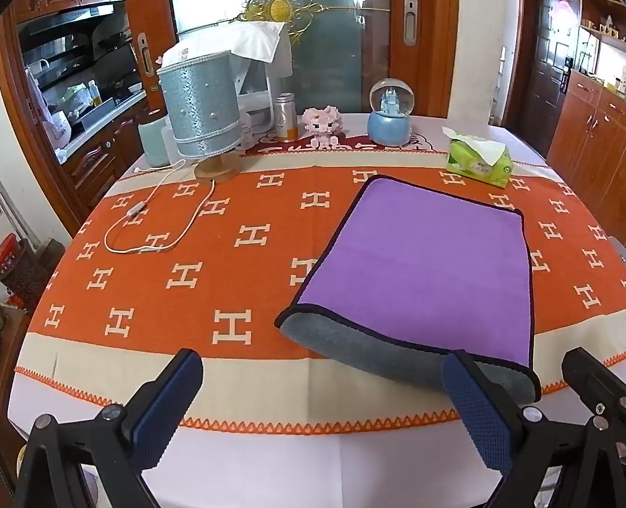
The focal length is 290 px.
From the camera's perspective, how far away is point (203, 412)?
24.0cm

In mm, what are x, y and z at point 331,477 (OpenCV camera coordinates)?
(16, 196, 196)

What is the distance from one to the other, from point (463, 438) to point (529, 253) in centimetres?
29.7

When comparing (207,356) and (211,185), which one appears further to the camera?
(211,185)

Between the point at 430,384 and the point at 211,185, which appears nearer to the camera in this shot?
the point at 430,384

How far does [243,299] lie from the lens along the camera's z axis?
33.4 cm

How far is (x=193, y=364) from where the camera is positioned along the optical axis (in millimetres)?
99

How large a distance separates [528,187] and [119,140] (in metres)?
1.997

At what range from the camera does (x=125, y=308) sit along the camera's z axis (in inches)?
13.10

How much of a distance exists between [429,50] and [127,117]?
69.95 inches

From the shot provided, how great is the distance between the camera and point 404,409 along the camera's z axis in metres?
0.233

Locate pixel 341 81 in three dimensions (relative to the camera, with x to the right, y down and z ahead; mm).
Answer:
(81, -523, 747)

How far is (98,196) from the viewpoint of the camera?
125.7 cm

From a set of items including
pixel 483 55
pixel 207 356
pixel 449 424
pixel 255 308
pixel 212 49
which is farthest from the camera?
pixel 483 55

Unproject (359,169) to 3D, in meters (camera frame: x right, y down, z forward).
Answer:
(0.087, -0.160, 0.522)

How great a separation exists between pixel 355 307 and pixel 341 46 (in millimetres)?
742

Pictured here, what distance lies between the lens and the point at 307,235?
0.404 metres

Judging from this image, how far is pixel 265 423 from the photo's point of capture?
0.234m

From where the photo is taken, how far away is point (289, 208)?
1.468ft

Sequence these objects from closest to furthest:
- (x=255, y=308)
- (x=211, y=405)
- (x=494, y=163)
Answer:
(x=211, y=405) → (x=255, y=308) → (x=494, y=163)

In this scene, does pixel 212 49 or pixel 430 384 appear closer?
pixel 430 384

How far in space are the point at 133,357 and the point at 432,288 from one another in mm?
374

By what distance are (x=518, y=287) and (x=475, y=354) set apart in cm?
13.7
